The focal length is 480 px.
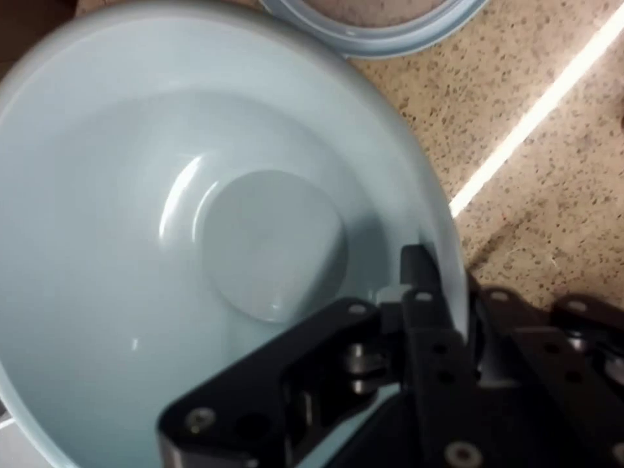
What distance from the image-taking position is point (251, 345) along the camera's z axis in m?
0.243

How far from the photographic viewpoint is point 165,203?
0.231 meters

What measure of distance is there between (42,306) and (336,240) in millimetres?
125

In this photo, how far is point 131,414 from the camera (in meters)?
0.213

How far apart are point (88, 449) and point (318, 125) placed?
156 mm

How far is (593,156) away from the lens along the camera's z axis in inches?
12.50

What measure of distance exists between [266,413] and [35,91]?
13.2 centimetres

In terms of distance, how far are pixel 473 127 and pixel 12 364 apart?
296 mm

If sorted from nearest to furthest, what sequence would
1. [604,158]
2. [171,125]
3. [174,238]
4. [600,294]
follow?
[171,125], [174,238], [604,158], [600,294]

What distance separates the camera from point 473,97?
0.323 metres

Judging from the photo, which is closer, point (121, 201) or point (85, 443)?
point (85, 443)

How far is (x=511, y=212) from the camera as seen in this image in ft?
1.148

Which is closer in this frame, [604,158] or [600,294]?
[604,158]

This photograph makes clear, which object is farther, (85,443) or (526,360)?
(85,443)

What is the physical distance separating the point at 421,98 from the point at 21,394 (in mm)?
283

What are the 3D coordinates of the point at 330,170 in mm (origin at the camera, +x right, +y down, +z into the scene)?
(8, -27, 201)

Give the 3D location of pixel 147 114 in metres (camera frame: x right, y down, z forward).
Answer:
(-0.064, -0.047, 0.192)

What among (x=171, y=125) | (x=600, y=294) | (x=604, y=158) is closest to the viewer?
(x=171, y=125)

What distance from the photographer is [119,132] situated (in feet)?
0.642

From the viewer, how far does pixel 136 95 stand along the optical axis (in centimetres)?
18.0

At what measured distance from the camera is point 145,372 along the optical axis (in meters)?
0.224

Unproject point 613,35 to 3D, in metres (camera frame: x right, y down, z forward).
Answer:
(0.189, -0.125, 0.285)

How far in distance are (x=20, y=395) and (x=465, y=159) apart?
0.964ft
